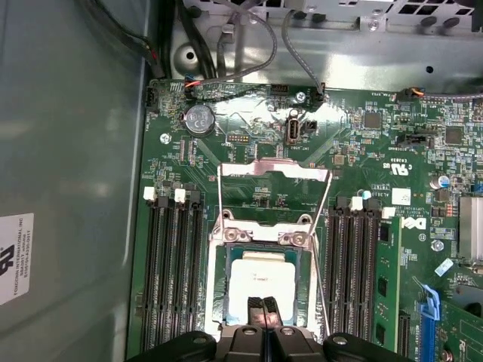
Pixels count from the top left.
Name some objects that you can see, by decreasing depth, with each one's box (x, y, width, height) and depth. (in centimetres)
black cable: [158, 1, 18, 77]; 23.3 cm
black cable: [177, 0, 40, 79]; 22.8 cm
gray braided cable: [421, 93, 62, 7]; 21.2 cm
black RAM slot: [171, 208, 18, 131]; 20.7 cm
black RAM slot: [157, 208, 21, 136]; 20.7 cm
black RAM slot: [186, 206, 17, 126]; 20.6 cm
metal CPU socket bracket: [205, 158, 127, 178]; 20.4 cm
black RAM slot: [343, 212, 21, 122]; 20.4 cm
green motherboard: [128, 81, 355, 281]; 20.3 cm
black RAM slot: [358, 210, 22, 131]; 20.3 cm
gray braided cable: [200, 0, 78, 84]; 19.8 cm
silver metal heatsink: [460, 197, 23, 64]; 19.5 cm
black RAM slot: [398, 311, 13, 46]; 19.5 cm
black cable: [82, 0, 83, 78]; 16.9 cm
gray braided cable: [281, 10, 44, 84]; 16.1 cm

